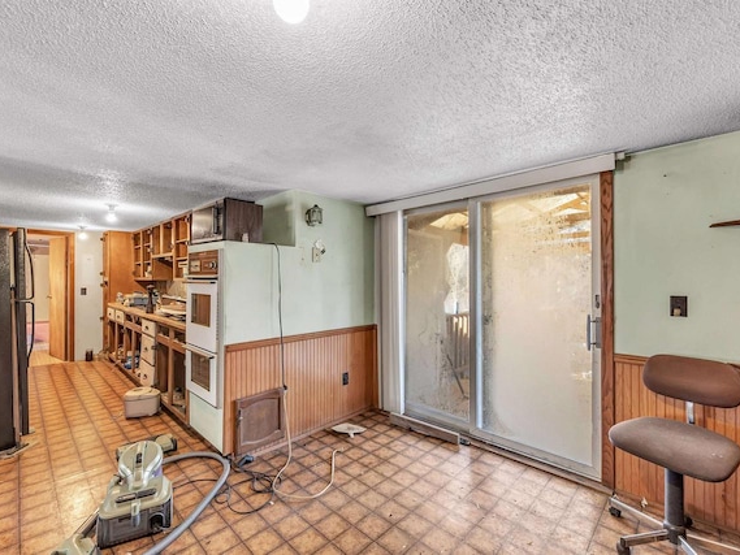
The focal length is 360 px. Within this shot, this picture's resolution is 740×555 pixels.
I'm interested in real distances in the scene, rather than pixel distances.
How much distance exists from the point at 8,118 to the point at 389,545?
112 inches

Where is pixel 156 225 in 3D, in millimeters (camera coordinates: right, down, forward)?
(-2855, -698, 4773)

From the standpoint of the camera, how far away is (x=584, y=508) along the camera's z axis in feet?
7.02

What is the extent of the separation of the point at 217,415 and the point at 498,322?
2.33 m

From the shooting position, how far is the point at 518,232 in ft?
9.28

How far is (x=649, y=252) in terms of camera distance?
7.18 feet

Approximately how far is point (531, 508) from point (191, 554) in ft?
6.16

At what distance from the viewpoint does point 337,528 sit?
77.4 inches

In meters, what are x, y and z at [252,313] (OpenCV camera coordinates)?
(-0.94, 0.29, 2.87)

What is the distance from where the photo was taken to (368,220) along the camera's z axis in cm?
385

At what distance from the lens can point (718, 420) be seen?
1.98 m

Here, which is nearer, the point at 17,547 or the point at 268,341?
the point at 17,547

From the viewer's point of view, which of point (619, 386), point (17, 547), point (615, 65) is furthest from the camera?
point (619, 386)

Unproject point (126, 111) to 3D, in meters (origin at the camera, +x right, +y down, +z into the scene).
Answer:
(-1.14, -0.78, 1.67)

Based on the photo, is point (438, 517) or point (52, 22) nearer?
point (52, 22)

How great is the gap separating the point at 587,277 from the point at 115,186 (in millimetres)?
3816

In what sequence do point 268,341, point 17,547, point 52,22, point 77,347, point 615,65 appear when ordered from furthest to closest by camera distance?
point 77,347 > point 268,341 > point 17,547 > point 615,65 > point 52,22

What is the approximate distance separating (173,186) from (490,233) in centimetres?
272

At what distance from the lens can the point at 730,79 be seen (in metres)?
1.44

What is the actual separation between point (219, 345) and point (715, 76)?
3.10m

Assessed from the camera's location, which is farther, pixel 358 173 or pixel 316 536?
pixel 358 173

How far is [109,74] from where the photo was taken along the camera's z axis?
1.36 meters

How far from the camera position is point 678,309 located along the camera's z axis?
2096 mm
